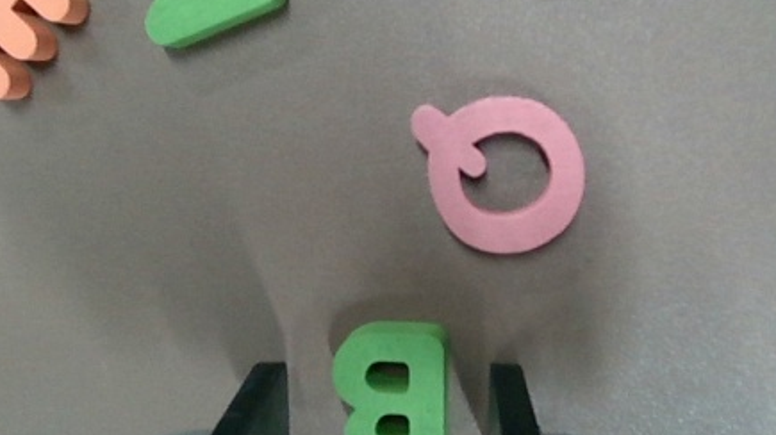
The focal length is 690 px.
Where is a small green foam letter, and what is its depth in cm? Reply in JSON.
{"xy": [391, 364], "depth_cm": 15.6}
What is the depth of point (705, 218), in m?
0.15
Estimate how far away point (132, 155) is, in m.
0.16
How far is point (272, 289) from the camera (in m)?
0.16
